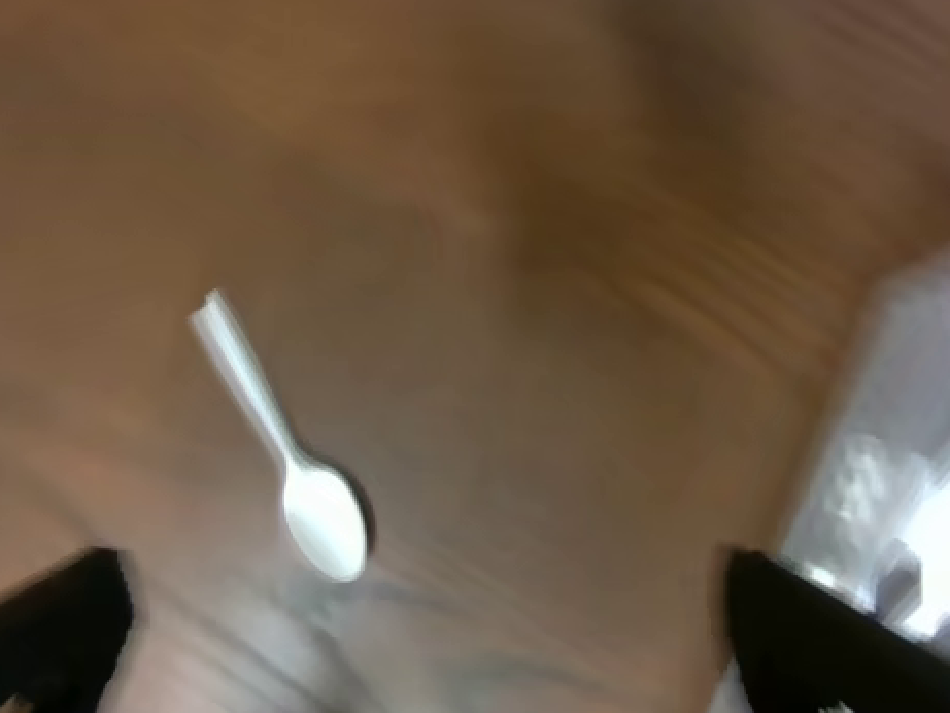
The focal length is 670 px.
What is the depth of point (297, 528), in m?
0.352
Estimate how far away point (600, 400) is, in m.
0.358
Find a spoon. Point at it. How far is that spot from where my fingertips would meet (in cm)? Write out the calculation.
Where the fingertips would meet: at (412, 586), depth ≈ 9.5 cm
Spoon: at (320, 503), depth ≈ 35.2 cm
Forward = object depth - fingertip depth = 35.2 - 9.5 = 25.7 cm
Right of the fingertips ≈ -5.1 cm
Down from the fingertips ≈ 4.7 cm
Straight-line distance = sqrt(forward^2 + right^2 + down^2) = sqrt(25.7^2 + (-5.1)^2 + 4.7^2) = 26.6 cm
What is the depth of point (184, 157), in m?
0.382
